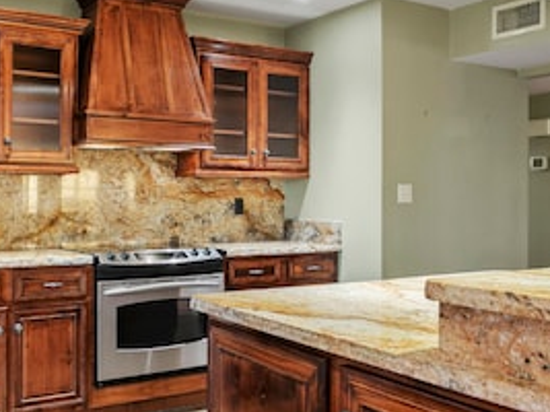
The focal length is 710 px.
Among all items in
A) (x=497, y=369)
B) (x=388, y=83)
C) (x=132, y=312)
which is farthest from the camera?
(x=388, y=83)

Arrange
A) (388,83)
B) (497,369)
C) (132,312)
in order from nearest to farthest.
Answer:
(497,369) < (132,312) < (388,83)

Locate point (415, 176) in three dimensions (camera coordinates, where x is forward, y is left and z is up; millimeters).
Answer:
(4733, -902, 185)

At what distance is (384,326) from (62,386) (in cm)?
249

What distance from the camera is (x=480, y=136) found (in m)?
5.13

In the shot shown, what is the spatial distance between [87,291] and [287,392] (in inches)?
89.0

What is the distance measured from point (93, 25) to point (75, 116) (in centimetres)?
54

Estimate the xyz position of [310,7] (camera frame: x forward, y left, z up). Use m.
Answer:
(4.85, -0.22, 1.30)

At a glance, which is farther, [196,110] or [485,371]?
[196,110]

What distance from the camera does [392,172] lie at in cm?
460

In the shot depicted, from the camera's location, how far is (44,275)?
366 centimetres

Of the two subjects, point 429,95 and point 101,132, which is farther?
point 429,95

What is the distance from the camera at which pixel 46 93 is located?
13.5ft

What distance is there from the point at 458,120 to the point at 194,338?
235 cm

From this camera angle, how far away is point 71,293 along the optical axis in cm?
374

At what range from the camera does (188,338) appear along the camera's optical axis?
4.10 metres

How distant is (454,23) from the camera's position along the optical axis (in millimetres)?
4922

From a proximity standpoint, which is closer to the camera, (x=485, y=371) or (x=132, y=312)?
(x=485, y=371)

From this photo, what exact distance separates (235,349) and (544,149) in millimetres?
6159

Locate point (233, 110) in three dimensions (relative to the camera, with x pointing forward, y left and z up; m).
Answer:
(4.82, 0.28, 0.63)

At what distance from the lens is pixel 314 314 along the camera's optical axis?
1.90 meters

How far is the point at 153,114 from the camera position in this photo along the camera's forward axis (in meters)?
4.24

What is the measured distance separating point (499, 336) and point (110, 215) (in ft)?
11.8
